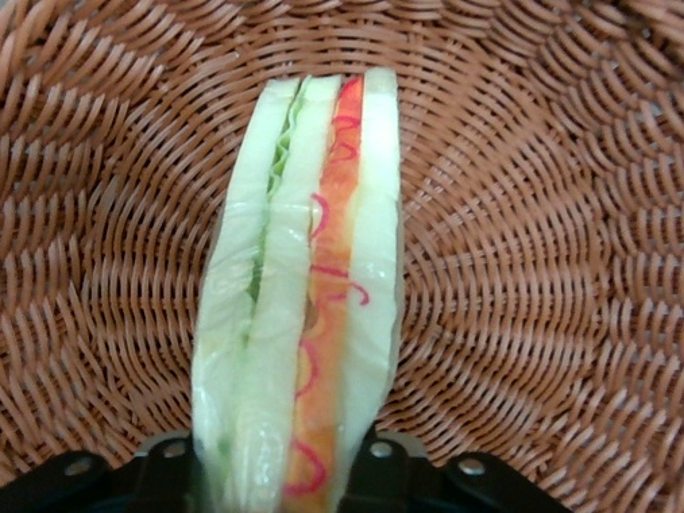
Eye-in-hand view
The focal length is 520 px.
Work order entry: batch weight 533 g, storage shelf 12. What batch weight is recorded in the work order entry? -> 533 g
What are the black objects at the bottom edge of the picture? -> They are parts of the gripper's jaws.
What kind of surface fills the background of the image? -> Brown woven wicker
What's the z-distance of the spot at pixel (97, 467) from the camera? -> ~112mm
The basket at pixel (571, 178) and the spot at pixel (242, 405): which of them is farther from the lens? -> The basket at pixel (571, 178)
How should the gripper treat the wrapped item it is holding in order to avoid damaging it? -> It should apply gentle, even pressure so that the soft item is not crushed.
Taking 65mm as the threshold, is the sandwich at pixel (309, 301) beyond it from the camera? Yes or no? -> Yes
